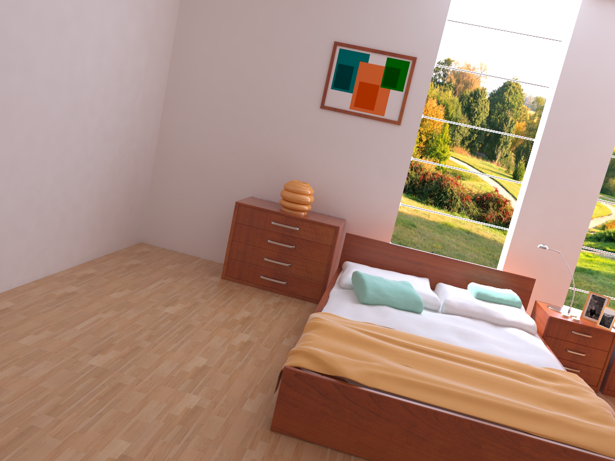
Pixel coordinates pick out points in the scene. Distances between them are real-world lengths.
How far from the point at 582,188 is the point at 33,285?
3.84m

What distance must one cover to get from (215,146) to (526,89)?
359 centimetres

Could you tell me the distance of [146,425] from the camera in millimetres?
2112

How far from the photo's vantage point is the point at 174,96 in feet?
14.5

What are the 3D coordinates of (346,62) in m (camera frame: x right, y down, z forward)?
(0.30, -1.31, 4.13)

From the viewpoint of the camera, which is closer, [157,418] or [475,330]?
[157,418]

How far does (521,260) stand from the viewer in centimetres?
413

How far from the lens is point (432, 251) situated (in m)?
6.31

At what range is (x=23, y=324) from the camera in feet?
8.92

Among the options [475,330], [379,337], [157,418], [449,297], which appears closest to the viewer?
[157,418]

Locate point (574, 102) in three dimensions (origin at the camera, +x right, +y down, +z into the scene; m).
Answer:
(1.95, -0.94, 3.90)

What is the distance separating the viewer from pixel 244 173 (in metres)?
4.41

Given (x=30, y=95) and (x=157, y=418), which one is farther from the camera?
(x=30, y=95)

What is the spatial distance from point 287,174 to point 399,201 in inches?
36.5

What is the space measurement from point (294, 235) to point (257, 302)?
581 millimetres

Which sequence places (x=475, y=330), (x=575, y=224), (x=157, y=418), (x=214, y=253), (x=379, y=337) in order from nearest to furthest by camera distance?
1. (x=157, y=418)
2. (x=379, y=337)
3. (x=475, y=330)
4. (x=575, y=224)
5. (x=214, y=253)

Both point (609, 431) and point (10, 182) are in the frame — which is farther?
point (10, 182)

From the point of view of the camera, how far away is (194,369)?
2.64 m

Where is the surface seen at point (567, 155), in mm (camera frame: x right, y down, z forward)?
(1935, -556, 3958)

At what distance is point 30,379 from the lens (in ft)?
7.39

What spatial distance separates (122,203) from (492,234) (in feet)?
13.4

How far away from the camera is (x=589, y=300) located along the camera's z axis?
3580mm

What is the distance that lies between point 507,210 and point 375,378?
4.39 metres
